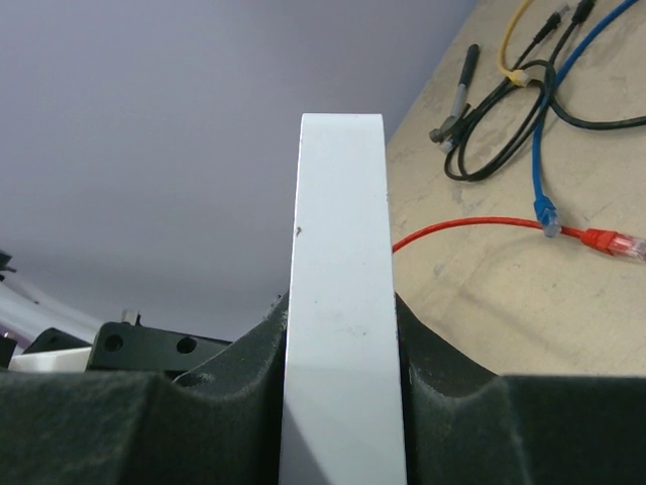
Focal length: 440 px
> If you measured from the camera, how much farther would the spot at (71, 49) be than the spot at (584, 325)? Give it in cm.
Roughly 38 cm
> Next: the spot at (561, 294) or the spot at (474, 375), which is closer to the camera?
The spot at (474, 375)
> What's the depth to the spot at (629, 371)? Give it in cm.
Roughly 23 cm
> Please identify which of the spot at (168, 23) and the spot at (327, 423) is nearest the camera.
The spot at (327, 423)
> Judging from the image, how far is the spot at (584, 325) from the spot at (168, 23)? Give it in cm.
Roughly 68 cm
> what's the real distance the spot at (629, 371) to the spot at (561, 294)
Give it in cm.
Roughly 7 cm
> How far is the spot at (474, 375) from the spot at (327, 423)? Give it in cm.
Roughly 3 cm
